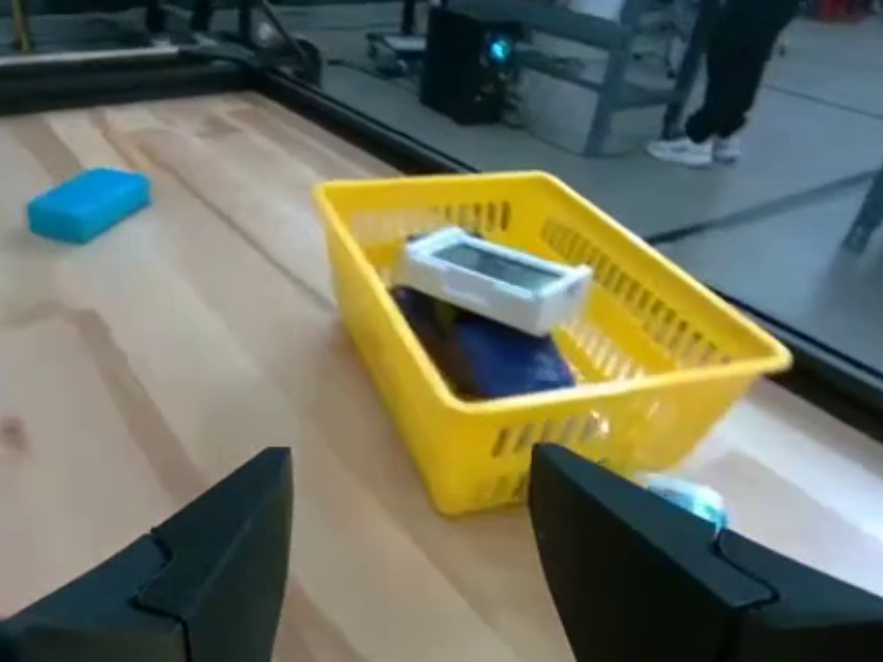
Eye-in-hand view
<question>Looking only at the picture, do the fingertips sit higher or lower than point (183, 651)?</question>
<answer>higher</answer>
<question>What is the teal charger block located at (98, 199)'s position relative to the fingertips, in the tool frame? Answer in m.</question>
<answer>left by 0.151 m / up by 0.013 m / forward by 0.267 m</answer>
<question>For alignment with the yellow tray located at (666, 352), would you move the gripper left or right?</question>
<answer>right</answer>
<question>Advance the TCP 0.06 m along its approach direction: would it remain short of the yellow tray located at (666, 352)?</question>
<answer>yes</answer>
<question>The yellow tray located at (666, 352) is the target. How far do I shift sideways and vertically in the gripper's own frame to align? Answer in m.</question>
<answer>right by 0.096 m / down by 0.023 m</answer>
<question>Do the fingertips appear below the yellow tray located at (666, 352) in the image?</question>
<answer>yes</answer>
